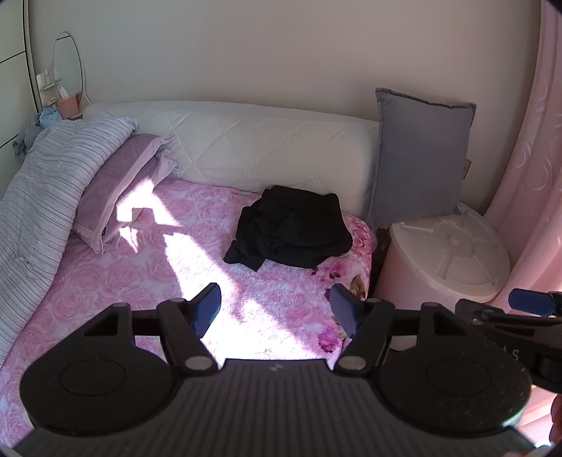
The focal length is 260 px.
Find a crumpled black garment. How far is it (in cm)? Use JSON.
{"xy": [292, 228], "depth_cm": 68.7}
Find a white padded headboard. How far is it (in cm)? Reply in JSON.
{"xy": [260, 151], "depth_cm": 88.8}
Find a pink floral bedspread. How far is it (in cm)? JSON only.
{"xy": [148, 274], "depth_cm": 69.8}
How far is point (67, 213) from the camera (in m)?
0.640
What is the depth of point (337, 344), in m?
0.554
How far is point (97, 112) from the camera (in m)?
1.069
